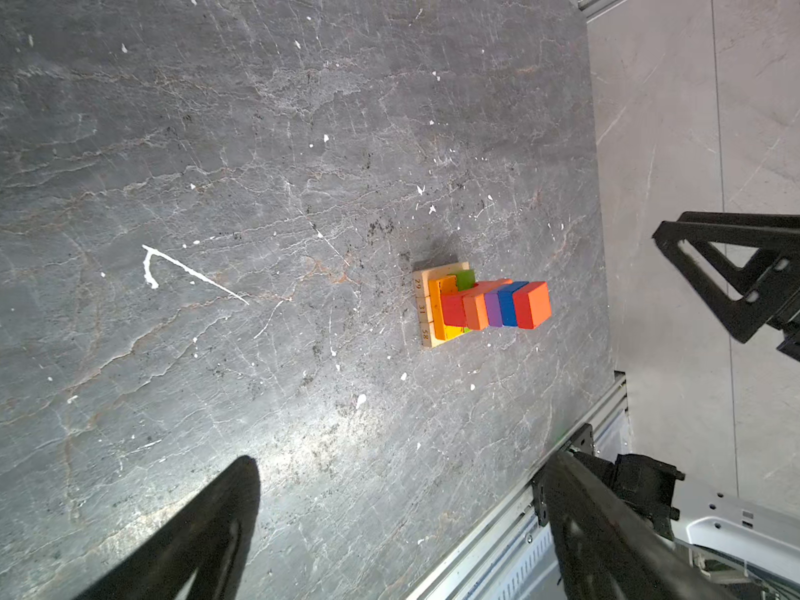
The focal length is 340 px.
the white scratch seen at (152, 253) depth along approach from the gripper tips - 13.4 cm
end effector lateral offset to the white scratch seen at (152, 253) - 15.3 cm left
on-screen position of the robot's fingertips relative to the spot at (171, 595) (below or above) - above
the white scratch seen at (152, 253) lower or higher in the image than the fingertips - higher
